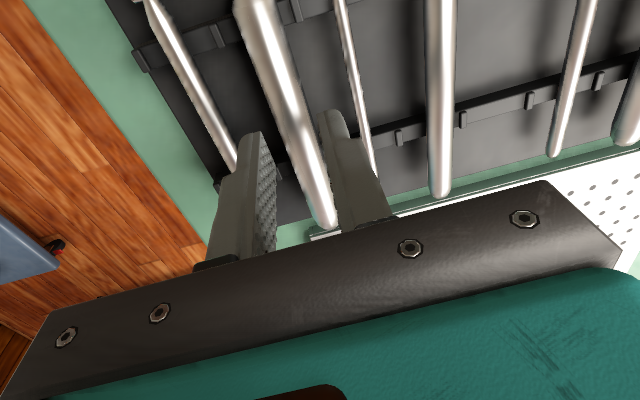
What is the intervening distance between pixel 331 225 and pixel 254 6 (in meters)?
0.12

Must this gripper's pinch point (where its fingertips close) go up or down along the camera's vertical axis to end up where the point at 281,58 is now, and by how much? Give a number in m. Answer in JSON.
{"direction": "up", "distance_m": 0.032}

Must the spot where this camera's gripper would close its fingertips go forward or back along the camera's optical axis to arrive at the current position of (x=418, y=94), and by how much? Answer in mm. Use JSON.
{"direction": "forward", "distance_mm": 31}

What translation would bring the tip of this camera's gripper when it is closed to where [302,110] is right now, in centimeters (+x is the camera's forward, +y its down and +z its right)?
(0.3, -1.5, 0.3)

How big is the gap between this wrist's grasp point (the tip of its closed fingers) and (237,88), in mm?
47

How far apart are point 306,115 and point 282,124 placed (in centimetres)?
1.2

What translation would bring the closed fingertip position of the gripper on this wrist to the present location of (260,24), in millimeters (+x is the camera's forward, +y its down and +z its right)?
(-23, -41, -12)

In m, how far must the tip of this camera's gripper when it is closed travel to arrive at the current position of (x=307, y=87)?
0.04

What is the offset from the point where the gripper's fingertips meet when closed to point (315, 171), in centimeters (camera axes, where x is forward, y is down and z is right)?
(2.3, 1.2, 0.9)

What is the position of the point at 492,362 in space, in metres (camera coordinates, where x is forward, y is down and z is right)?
(0.043, 0.021, 0.023)

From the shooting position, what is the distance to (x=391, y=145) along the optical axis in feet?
0.62

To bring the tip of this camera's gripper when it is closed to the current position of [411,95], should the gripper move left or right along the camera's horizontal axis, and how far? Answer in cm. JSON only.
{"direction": "right", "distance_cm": 6.2}

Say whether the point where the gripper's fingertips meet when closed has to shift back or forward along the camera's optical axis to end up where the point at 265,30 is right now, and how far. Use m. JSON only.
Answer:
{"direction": "back", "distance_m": 0.022}

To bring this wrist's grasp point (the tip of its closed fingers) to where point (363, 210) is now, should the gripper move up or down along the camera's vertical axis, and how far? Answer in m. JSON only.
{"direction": "down", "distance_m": 0.030}

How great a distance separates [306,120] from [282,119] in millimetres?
12

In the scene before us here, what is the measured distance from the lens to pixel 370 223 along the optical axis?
0.273ft

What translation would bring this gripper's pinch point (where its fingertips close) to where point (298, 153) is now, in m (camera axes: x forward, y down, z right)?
(0.015, 0.004, 0.001)

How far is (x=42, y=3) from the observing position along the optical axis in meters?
0.14

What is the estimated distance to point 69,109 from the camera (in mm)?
972

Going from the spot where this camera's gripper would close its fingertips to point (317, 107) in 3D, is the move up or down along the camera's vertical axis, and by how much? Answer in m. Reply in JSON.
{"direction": "up", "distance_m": 0.024}
